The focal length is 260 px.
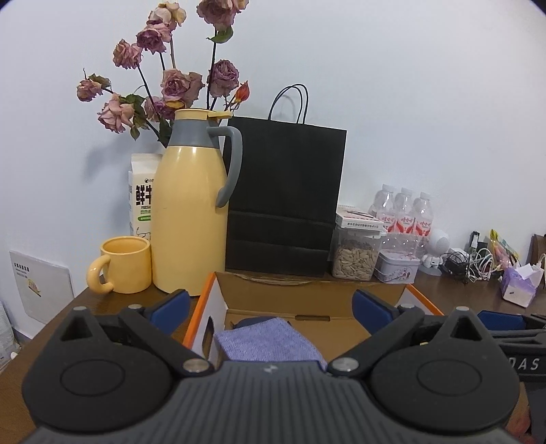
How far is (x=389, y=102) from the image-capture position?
577 millimetres

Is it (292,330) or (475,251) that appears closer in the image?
(292,330)

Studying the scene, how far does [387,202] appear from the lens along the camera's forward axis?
2.046ft

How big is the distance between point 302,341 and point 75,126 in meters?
0.827

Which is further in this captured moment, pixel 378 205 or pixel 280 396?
pixel 378 205

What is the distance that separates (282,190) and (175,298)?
16.89 inches

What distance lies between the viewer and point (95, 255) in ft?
2.168

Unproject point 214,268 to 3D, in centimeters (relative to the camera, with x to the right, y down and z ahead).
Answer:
(-9.8, 7.0, 42.7)

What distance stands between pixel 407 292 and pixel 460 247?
0.515 metres

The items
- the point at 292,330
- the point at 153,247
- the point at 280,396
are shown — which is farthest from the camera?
the point at 153,247

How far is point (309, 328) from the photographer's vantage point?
0.368 meters

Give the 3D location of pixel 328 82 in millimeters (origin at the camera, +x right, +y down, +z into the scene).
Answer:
(145, -372, 565)

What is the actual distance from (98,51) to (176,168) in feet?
2.013

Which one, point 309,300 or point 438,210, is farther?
point 438,210

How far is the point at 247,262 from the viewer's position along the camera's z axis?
21.79 inches

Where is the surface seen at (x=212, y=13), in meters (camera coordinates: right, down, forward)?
(-0.088, -0.322, 0.273)

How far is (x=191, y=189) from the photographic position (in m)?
0.372

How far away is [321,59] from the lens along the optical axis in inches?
21.56

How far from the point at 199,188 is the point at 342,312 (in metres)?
0.305

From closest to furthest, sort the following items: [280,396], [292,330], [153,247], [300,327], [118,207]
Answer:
[280,396] → [292,330] → [300,327] → [153,247] → [118,207]

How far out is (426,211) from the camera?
2.027 ft

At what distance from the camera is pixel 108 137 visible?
0.580m

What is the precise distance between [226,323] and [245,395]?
33.0 cm
